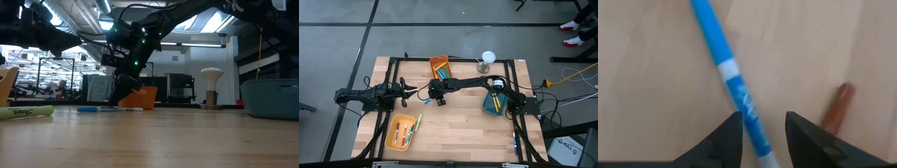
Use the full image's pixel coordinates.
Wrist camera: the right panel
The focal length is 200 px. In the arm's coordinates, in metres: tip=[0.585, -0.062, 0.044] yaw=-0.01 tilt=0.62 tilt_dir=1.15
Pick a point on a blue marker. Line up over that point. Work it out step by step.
Blue marker: at (730, 77)
Where the gripper would land: (757, 124)
Error right in the picture ≈ -0.016 m
Error up in the picture ≈ 0.027 m
Picture right, in the arm's axes = (cos(yaw), sin(yaw)) = (cos(-0.01), sin(-0.01)) = (1.000, -0.010)
Picture up, in the arm's axes = (-sin(yaw), cos(yaw)) = (0.010, 1.000)
Move = error right * picture right + error up * picture up = -0.016 * (1.000, -0.010) + 0.027 * (0.010, 1.000) = (-0.016, 0.027) m
New position = tip + move = (0.585, -0.062) + (-0.016, 0.027) = (0.569, -0.035) m
Distance to move = sqrt((-0.016)^2 + 0.027^2) = 0.031 m
Lined up already (within 0.02 m)? 0.031 >= 0.02, so no
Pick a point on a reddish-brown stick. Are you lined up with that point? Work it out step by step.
Reddish-brown stick: at (838, 107)
Where the gripper would land: (757, 124)
Error right in the picture ≈ 0.059 m
Error up in the picture ≈ 0.011 m
Picture right, in the arm's axes = (cos(yaw), sin(yaw)) = (cos(-0.01), sin(-0.01)) = (1.000, -0.010)
Picture up, in the arm's axes = (-sin(yaw), cos(yaw)) = (0.010, 1.000)
Move = error right * picture right + error up * picture up = 0.059 * (1.000, -0.010) + 0.011 * (0.010, 1.000) = (0.059, 0.010) m
New position = tip + move = (0.585, -0.062) + (0.059, 0.010) = (0.644, -0.052) m
Distance to move = sqrt(0.059^2 + 0.010^2) = 0.060 m
Lined up (within 0.02 m)? 0.060 >= 0.02, so no
